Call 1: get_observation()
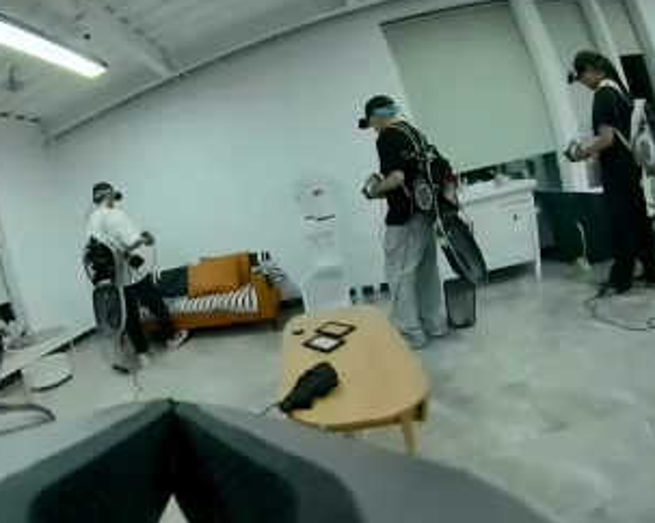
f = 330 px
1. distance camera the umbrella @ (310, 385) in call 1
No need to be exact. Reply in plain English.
It's roughly 1.0 m from the lens.
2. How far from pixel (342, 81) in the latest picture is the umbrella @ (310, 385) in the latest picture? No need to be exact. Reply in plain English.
Roughly 2.8 m in a straight line.
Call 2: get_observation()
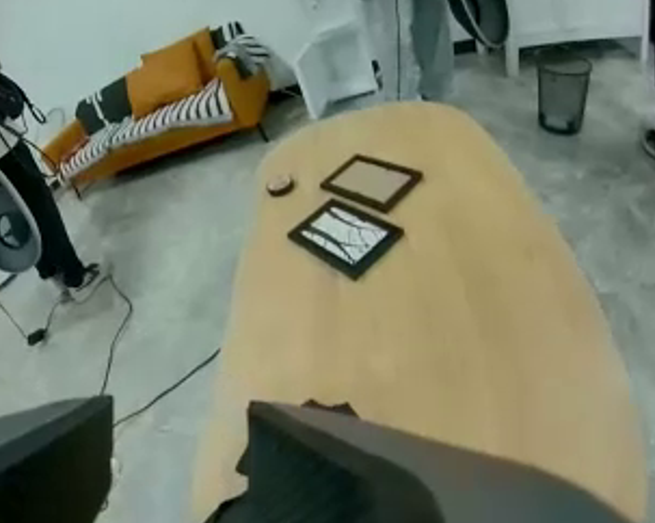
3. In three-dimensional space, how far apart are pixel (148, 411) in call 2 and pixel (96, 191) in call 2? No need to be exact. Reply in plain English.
Roughly 2.0 m.
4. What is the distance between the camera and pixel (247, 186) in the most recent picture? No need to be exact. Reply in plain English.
I'd say 1.5 m.
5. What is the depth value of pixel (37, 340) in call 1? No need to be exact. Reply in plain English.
That's 2.1 m.
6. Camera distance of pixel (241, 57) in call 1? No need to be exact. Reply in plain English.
Somewhere near 2.8 m.
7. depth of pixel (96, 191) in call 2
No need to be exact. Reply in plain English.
It's about 2.0 m away.
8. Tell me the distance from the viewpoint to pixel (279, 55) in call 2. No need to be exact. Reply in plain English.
Estimated at 1.9 m.
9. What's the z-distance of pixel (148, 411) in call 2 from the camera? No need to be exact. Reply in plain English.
About 0.8 m.
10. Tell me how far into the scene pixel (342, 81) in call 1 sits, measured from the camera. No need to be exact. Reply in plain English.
Roughly 3.0 m from the viewpoint.
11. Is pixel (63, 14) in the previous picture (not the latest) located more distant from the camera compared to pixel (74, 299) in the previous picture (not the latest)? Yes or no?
No
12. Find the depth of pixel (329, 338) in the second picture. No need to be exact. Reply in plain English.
Roughly 0.4 m from the viewpoint.
